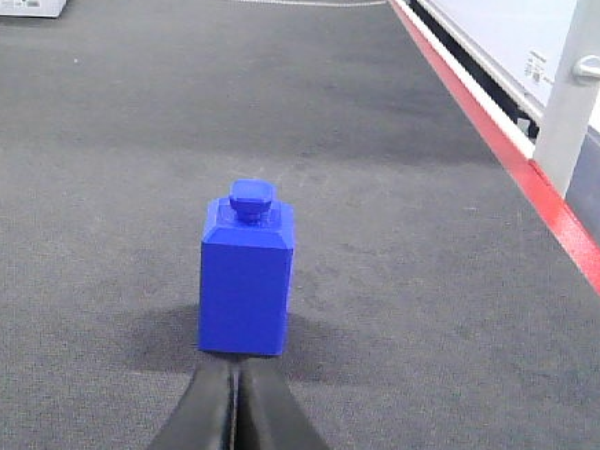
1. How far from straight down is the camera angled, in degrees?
62
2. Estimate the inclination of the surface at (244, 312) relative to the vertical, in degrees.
0
